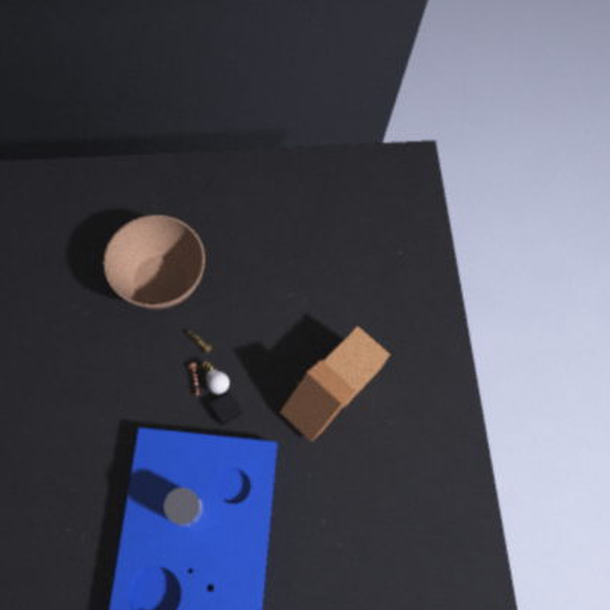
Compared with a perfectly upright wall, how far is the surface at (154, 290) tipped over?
90°
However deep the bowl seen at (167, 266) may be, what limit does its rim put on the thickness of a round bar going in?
4 in
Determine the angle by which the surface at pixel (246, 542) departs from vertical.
90°
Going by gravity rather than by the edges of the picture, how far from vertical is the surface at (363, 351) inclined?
90°
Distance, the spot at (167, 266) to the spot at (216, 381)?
6 in
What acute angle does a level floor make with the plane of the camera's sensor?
23°
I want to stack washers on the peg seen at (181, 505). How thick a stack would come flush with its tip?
2 in
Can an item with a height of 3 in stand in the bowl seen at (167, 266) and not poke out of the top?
No
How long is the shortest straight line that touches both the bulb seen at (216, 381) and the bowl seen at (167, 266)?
3 in
